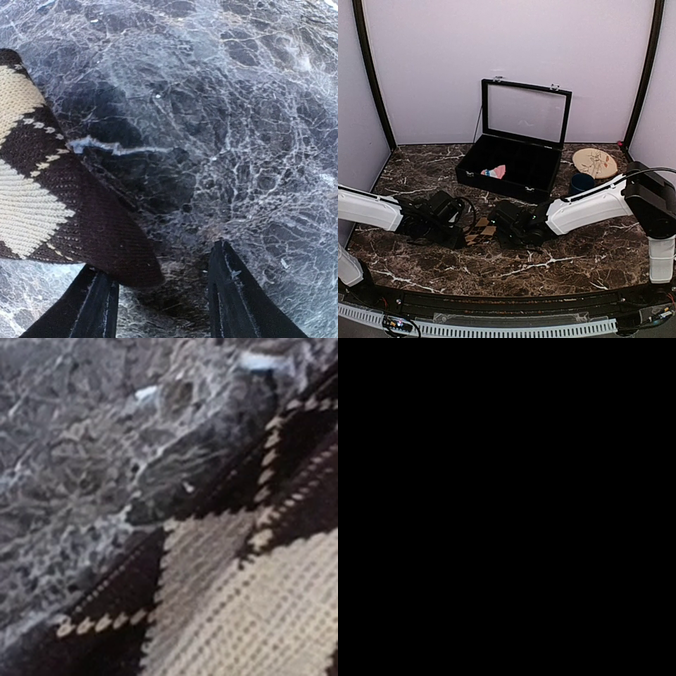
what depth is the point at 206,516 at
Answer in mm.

About 102 mm.

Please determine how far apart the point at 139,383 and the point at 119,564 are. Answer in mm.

About 35 mm.

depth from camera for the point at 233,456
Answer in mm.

About 108 mm.

